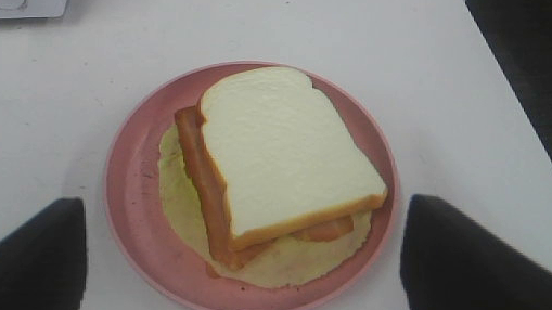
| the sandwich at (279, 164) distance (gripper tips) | 24.8 centimetres |
